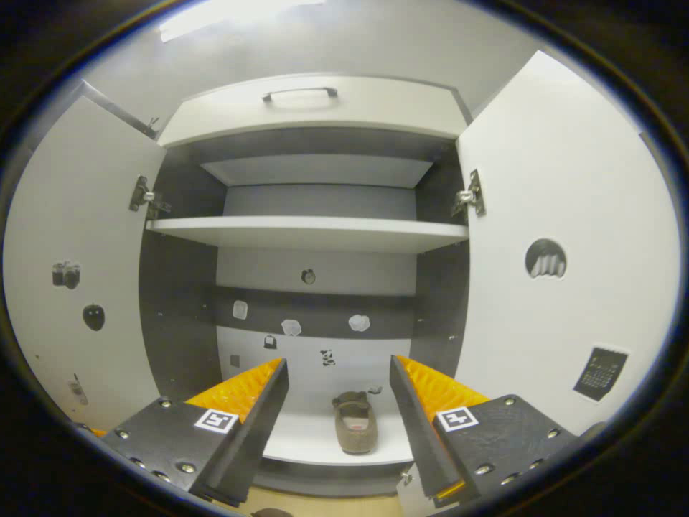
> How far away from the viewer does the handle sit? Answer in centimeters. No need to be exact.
The camera sees the handle at a depth of 26 cm.
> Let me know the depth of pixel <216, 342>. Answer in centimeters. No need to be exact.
Seen from the camera, pixel <216, 342> lies at a depth of 49 cm.
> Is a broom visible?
No.
